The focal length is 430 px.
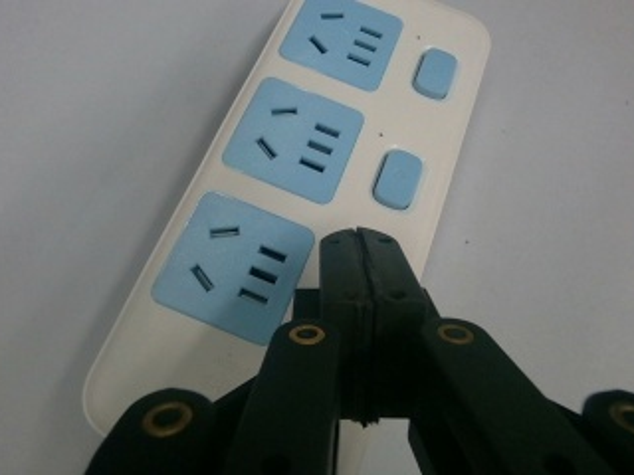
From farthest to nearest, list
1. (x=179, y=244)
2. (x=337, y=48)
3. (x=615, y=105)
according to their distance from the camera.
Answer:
1. (x=615, y=105)
2. (x=337, y=48)
3. (x=179, y=244)

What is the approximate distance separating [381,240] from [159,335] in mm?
60

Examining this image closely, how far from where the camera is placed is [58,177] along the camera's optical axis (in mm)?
146

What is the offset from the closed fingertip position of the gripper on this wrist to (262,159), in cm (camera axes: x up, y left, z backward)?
(3.0, 2.5, -1.1)

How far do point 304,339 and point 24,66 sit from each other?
0.520 feet

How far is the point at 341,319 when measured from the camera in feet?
0.256

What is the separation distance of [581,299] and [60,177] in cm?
18.9

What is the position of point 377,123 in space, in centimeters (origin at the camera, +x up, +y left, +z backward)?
(3.5, -1.9, -13.3)

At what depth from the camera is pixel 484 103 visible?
0.176 metres

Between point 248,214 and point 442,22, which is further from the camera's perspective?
point 442,22

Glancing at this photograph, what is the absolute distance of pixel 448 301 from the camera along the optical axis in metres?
0.149

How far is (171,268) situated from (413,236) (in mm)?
67

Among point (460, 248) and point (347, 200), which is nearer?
point (347, 200)

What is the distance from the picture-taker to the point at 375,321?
0.078 m

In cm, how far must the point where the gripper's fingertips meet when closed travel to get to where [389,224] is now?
1.9

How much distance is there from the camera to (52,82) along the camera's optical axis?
15.7 centimetres

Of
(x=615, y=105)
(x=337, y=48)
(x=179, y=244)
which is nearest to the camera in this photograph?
(x=179, y=244)

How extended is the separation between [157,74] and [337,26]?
0.071 meters

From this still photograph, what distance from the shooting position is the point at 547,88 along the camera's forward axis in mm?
183

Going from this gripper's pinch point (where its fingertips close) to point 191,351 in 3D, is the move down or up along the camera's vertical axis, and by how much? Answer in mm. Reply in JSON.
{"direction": "down", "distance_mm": 21}

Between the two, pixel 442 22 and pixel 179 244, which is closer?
pixel 179 244

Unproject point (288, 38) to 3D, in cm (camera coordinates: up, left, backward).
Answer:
(6.5, 0.9, -13.9)

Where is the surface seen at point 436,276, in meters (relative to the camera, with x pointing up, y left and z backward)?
(-0.014, -0.042, -0.152)

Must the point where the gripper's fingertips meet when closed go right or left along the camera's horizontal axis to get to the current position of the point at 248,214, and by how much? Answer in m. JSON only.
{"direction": "left", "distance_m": 0.028}

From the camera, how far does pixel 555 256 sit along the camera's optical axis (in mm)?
160

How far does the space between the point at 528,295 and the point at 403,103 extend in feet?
0.267

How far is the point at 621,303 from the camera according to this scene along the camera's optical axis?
0.157 metres
